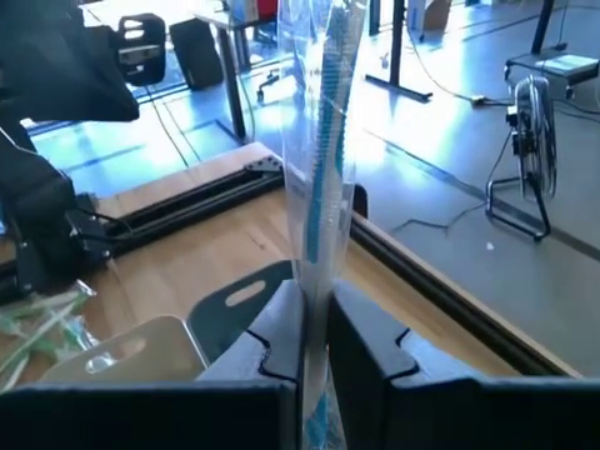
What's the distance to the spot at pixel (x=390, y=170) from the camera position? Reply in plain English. Relative to the camera, the spot at pixel (x=390, y=170) sits at a depth of 228.8 cm.
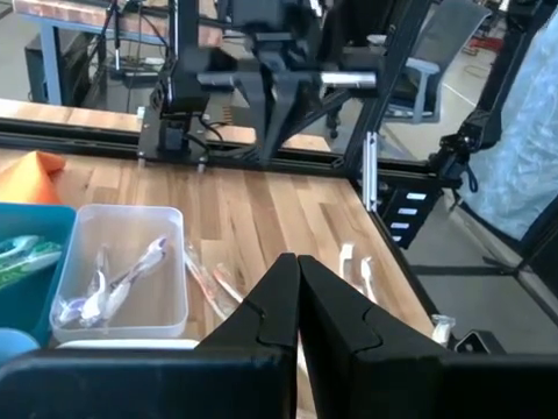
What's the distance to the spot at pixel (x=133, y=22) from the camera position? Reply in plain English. Relative to the camera, the spot at pixel (x=133, y=22) sits at a depth of 148.5 cm.
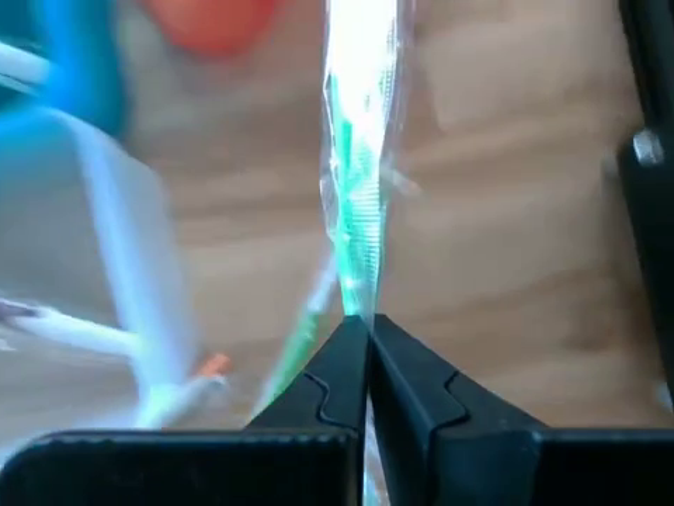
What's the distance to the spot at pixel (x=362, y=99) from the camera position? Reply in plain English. Relative to the camera, the spot at pixel (x=362, y=99) sits at a depth of 10.2 cm.
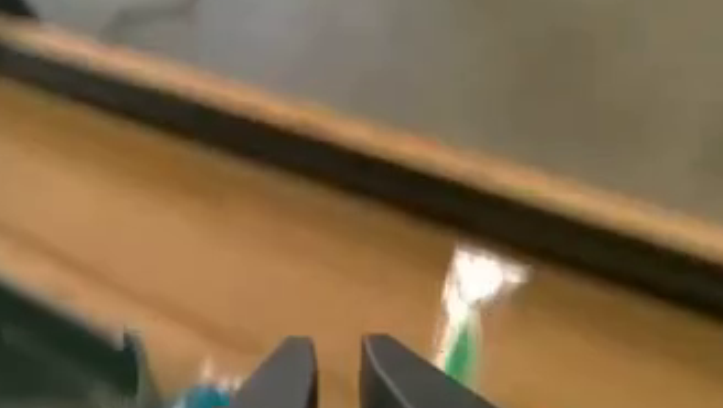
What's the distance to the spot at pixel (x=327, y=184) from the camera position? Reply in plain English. Relative to the camera, the spot at pixel (x=327, y=184) sits at a depth of 36.7 cm.
